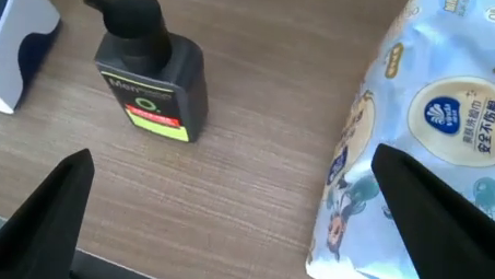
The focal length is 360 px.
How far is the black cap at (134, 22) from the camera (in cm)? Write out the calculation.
Physical size ≈ 3.1 cm
Endpoints: (113, 37), (160, 6)
Size in the image = √((160 − 113)² + (37 − 6)²) = 56 px
Depth = focal length × physical size ÷ size in the image = 360 × 3.1 ÷ 56 = 19.9 cm
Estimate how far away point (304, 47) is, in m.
0.338
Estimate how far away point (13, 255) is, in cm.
8.0
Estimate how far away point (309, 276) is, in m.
0.284
